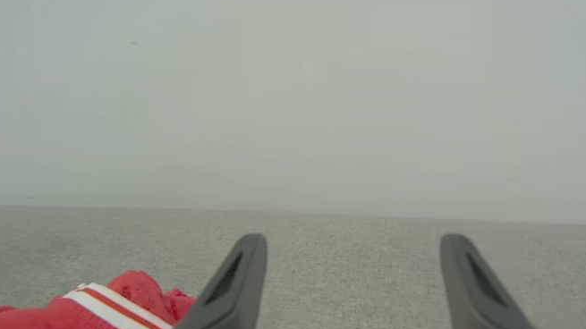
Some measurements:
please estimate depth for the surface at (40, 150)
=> roughly 72.3 centimeters
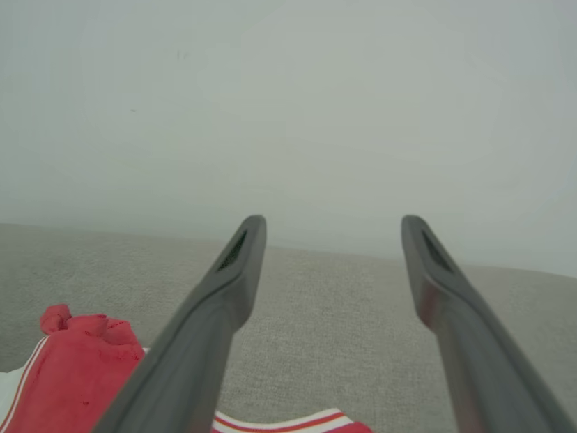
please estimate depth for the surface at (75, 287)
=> roughly 39.7 centimeters
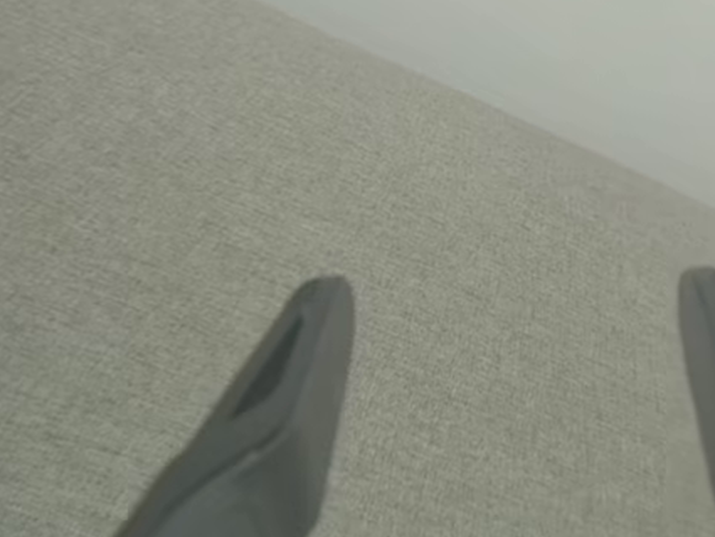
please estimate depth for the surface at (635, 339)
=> roughly 31.9 centimeters
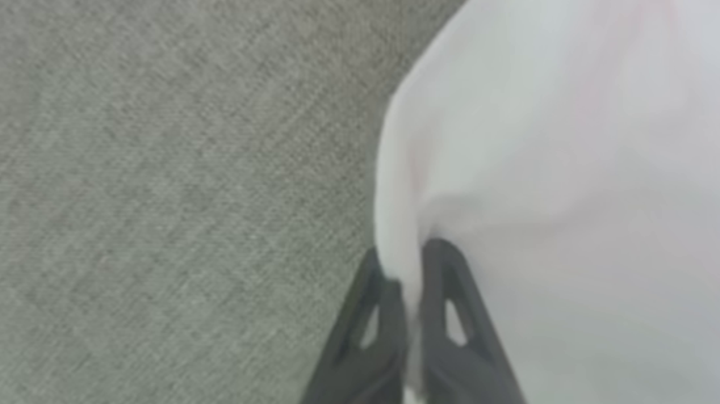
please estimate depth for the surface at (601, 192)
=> roughly 10.7 centimeters
